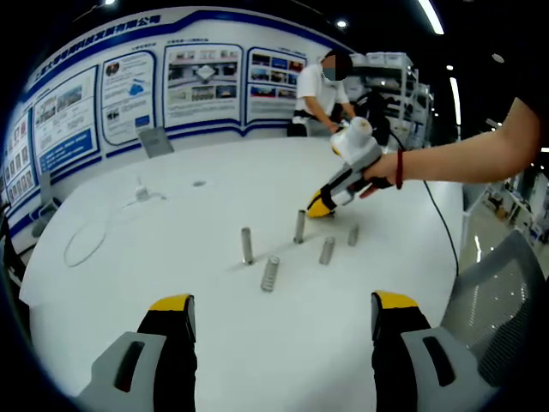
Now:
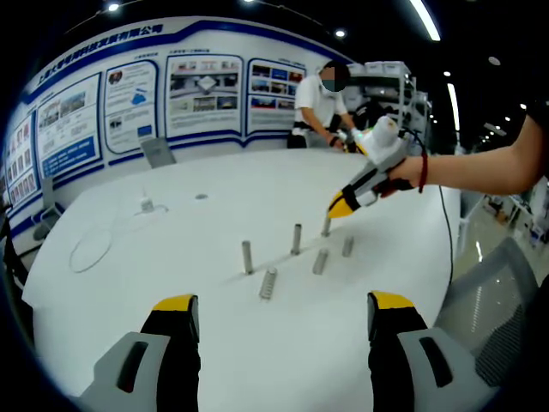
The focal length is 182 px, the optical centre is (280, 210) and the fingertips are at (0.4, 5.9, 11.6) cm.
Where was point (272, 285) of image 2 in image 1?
[275, 276]
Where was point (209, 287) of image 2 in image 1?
[208, 278]
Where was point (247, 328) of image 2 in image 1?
[248, 323]
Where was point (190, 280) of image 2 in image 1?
[188, 272]
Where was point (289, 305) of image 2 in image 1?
[291, 298]
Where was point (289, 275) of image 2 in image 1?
[292, 265]
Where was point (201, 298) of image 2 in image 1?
[197, 297]
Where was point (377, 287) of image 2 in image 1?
[382, 283]
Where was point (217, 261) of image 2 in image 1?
[215, 250]
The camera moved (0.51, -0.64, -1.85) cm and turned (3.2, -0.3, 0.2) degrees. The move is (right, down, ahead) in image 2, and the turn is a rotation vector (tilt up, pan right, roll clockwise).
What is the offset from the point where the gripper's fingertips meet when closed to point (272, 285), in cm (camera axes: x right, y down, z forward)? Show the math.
Match in image 1: (275, 276)
Lens distortion: small
Without the rotation = (275, 276) rotated by (-3.2, 0.3, -0.2) degrees = (276, 288)
Parallax in x = 276 - 272 = 4 px, too small to triangulate
Depth: about 25.0 cm
Right of the camera: about -1.1 cm
Down from the camera: about 10.9 cm
From the fingertips = (right, down, depth) - fingertips = (-1.1, 10.9, 25.0) - (0.4, 5.9, 11.6) = (-1.5, 5.0, 13.4) cm
Between the fingers? no
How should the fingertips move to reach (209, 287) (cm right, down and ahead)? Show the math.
Match in image 1: (208, 278)
Lens distortion: too large to triangulate
Depth: about 23.7 cm
Right of the camera: about -10.3 cm
Down from the camera: about 11.2 cm
From the fingertips = (right, down, depth) - fingertips = (-10.3, 11.2, 23.7) - (0.4, 5.9, 11.6) = (-10.7, 5.3, 12.1) cm
Between the fingers? no
